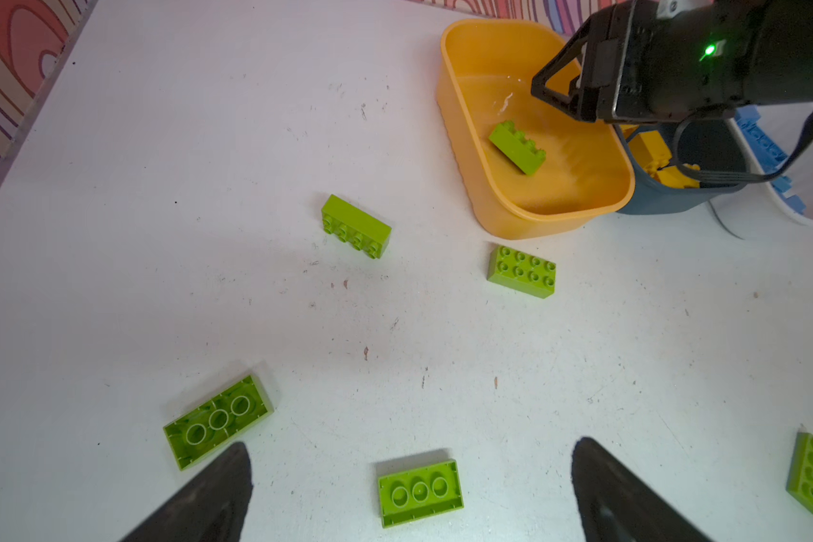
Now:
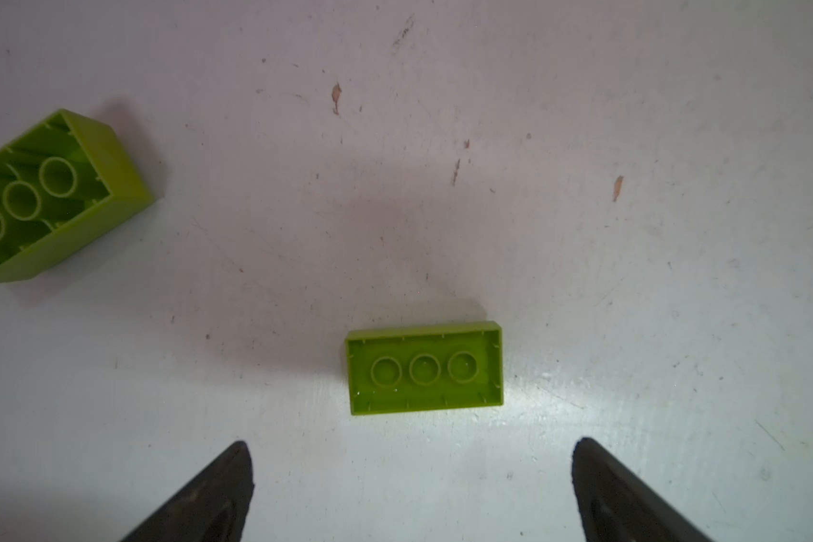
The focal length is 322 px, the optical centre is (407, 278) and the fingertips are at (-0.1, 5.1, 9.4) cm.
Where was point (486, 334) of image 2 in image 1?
[449, 465]
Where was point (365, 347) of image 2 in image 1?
[387, 481]
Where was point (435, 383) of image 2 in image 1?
[426, 500]
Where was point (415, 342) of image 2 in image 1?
[413, 475]
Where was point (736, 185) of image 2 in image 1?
[545, 376]
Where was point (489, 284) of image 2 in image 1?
[446, 438]
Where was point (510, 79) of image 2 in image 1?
[441, 339]
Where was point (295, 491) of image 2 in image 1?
out of view
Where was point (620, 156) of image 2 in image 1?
[493, 368]
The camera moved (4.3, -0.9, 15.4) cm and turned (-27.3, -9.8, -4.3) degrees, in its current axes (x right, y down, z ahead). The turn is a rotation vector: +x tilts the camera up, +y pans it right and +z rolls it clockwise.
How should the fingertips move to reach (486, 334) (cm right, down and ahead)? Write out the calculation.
Match in image 1: (449, 465)
Lens distortion: small, but non-square pixels can throw off triangulation
Depth by eye ~ 13.3 cm
Right of the camera = (x - centre x) * depth / focal length = (486 - 407) * 13.3 / 322 = 3.3 cm
Down from the camera = (y - centre y) * depth / focal length = (334 - 278) * 13.3 / 322 = 2.3 cm
From the fingertips = (right, down, depth) - fingertips = (3.3, 2.3, 13.3) - (-0.1, 5.1, 9.4) = (3.4, -2.8, 3.9) cm
Would closing now pinch that exact spot? no
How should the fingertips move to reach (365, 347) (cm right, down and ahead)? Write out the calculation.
Match in image 1: (387, 481)
Lens distortion: small
Corrected for the turn = (387, 481) rotated by (27.3, 9.8, 4.3) degrees = (434, 306)
Parallax in x = 434 - 365 = 69 px
Pixels from centre = 434 - 407 = 27 px
Depth = (focal length * move right - pixels from centre * move ahead) / parallax = (322 * 4.3 - 27 * 15.4) / 69 = (1384.6 - 415.8) / 69 = 968.8 / 69 = 14.0 cm
Right of the camera ~ -1.8 cm
Down from the camera ~ 2.8 cm
From the fingertips = (right, down, depth) - fingertips = (-1.8, 2.8, 14.0) - (-0.1, 5.1, 9.4) = (-1.7, -2.3, 4.6) cm
Would closing now pinch that exact spot? no
